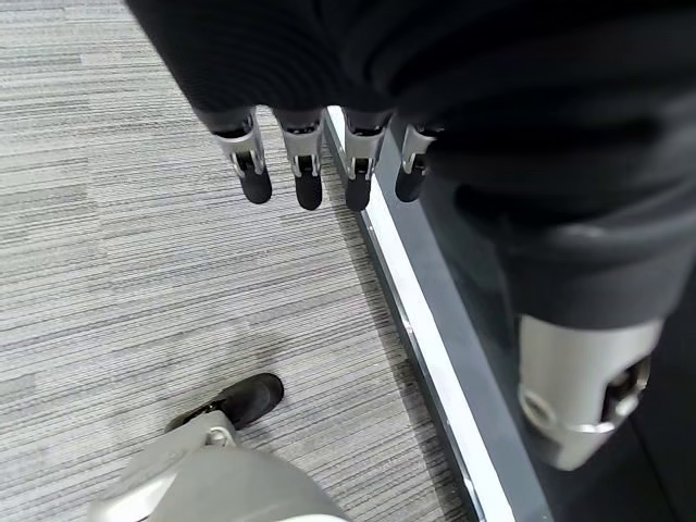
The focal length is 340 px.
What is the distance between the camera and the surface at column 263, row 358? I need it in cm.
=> 60.2 cm
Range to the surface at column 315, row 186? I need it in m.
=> 0.220 m
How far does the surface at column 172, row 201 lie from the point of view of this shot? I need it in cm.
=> 64.1 cm
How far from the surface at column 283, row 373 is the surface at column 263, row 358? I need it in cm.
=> 4.4 cm
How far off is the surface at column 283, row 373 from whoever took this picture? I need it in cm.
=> 60.3 cm
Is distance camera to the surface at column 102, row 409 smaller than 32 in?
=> yes
